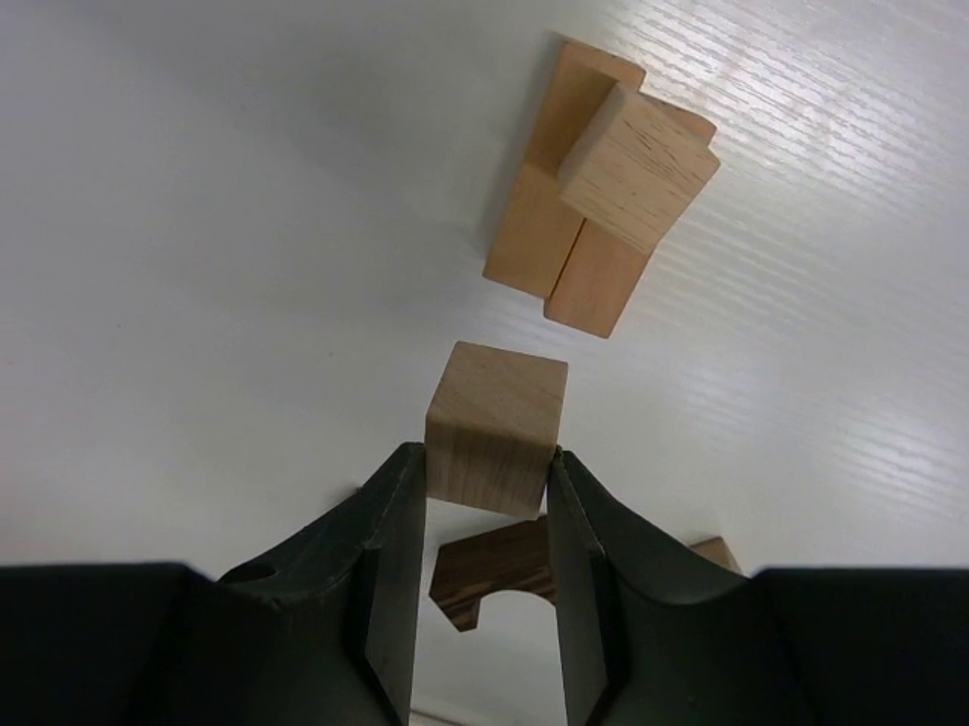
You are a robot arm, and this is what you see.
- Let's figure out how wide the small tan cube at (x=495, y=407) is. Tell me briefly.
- Close to 3.0 centimetres.
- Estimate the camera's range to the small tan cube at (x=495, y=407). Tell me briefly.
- It's about 13.6 centimetres away.
